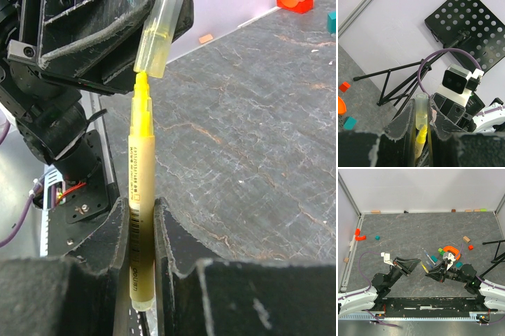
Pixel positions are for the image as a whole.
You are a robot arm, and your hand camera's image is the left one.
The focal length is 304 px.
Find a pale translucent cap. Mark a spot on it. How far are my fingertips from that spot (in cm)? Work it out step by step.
Where the fingertips would meet: at (143, 203), depth ≈ 15.0 cm
Pale translucent cap: at (160, 38), depth ≈ 11.4 cm
Forward = object depth − fingertip depth = 11.4 − 15.0 = -3.6 cm
Right of the fingertips ≈ 0.7 cm
Down from the fingertips ≈ -6.6 cm
Total distance = √(forward² + right² + down²) = √((-3.6)² + 0.7² + (-6.6)²) = 7.6 cm
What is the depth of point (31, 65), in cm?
16.8
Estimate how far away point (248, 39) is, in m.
0.59
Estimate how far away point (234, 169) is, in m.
0.40
